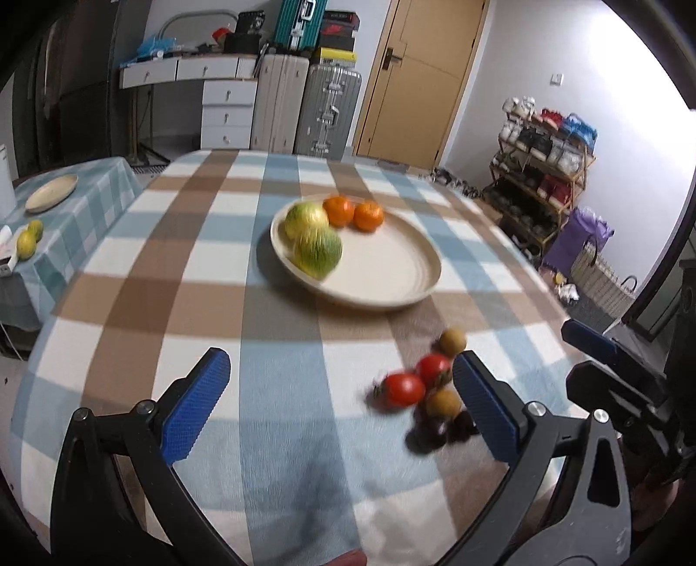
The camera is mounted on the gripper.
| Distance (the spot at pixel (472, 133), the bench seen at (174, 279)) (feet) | 11.6 |
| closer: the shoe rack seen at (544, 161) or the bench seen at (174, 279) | bench |
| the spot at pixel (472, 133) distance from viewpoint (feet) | 9.0 |
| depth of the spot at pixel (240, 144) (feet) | 6.0 |
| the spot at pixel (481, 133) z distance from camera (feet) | 8.5 |
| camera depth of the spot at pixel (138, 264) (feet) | 0.9 |
